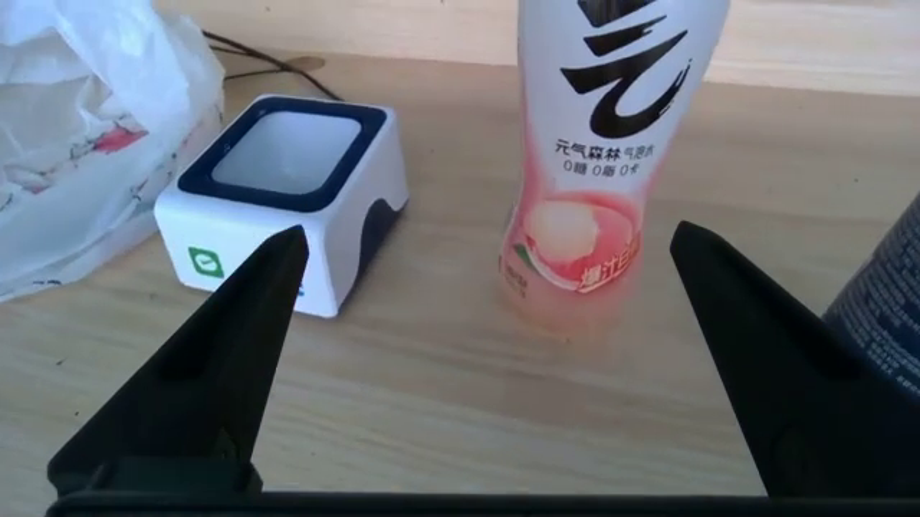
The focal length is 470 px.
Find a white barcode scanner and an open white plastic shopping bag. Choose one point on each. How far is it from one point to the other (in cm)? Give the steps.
White barcode scanner: at (288, 201), depth ≈ 21.4 cm
Open white plastic shopping bag: at (79, 144), depth ≈ 37.6 cm
Gap across the image ≈ 23.8 cm
Depth gap = 37.6 - 21.4 = 16.2 cm
Distance = √(gap across the image² + depth gap²) = √(23.8² + 16.2²) = 28.8 cm
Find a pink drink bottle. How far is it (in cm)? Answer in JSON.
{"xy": [611, 158], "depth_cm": 16.3}
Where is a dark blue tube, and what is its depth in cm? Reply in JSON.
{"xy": [889, 295], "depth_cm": 17.5}
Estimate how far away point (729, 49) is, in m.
0.423
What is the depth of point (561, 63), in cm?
14.6
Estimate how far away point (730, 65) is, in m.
0.432
